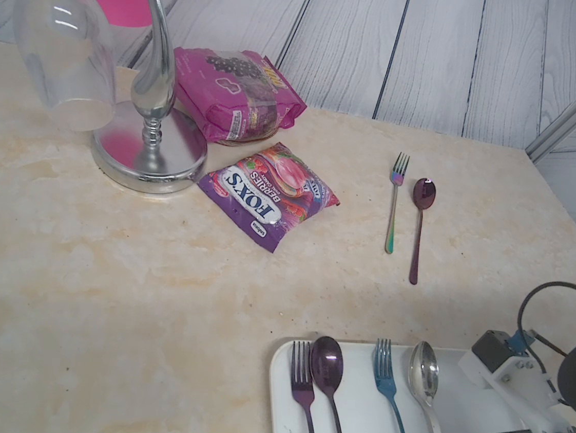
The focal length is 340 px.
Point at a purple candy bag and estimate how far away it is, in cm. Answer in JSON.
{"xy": [238, 97], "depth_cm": 44.3}
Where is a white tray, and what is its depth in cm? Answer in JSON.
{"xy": [472, 410], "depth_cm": 38.9}
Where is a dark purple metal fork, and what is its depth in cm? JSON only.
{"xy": [304, 395], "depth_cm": 33.6}
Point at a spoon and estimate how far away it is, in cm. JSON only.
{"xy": [423, 192], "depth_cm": 54.5}
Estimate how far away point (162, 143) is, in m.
0.434
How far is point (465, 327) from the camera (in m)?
0.452
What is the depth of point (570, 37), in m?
0.660
